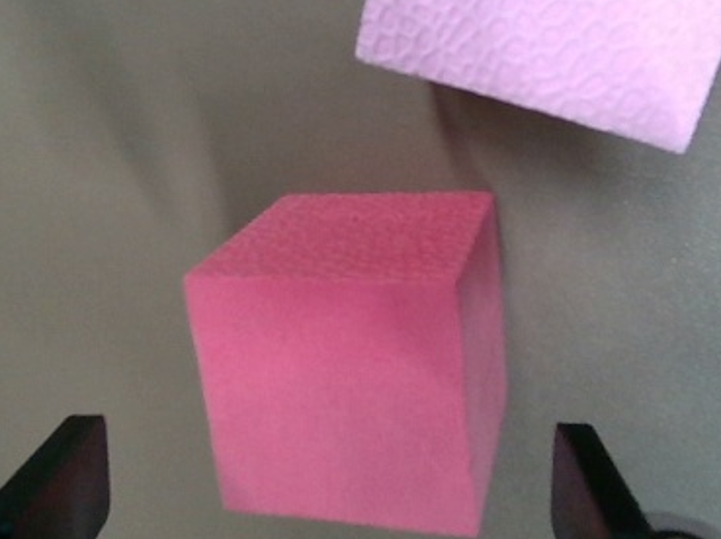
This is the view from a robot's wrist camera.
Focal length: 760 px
the pink block @ [348, 313] position wrt fingertips:
Right 0.4 cm, then up 3.5 cm, then back 0.7 cm.
